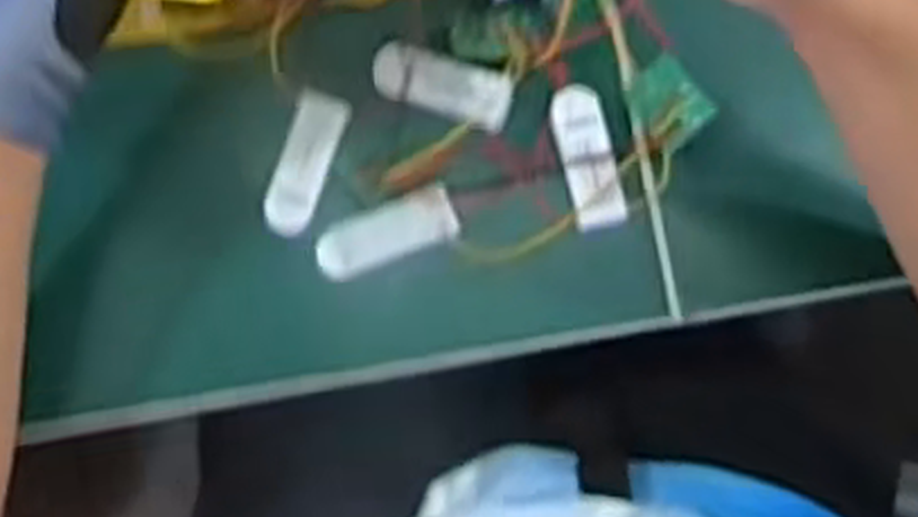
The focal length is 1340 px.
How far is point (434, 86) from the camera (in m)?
0.558
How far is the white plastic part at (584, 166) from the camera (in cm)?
56.5
